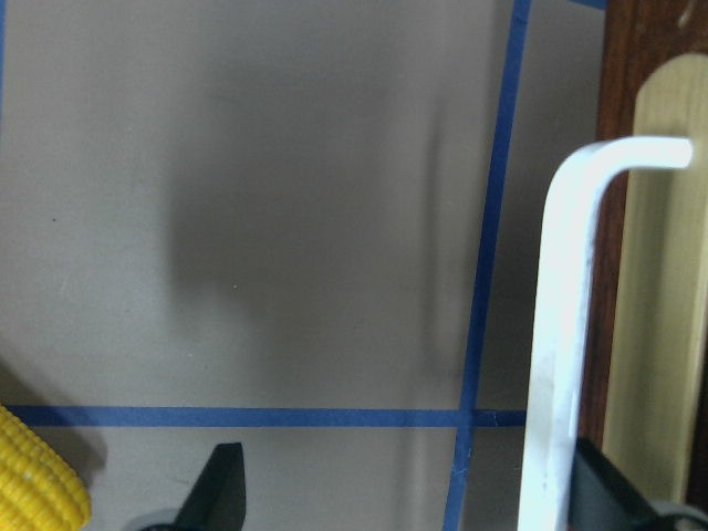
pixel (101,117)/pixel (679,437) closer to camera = Pixel (679,437).
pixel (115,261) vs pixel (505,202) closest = Pixel (115,261).
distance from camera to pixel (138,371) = 24.7 centimeters.
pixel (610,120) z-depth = 16.8 centimeters.
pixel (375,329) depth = 27.4 centimeters.
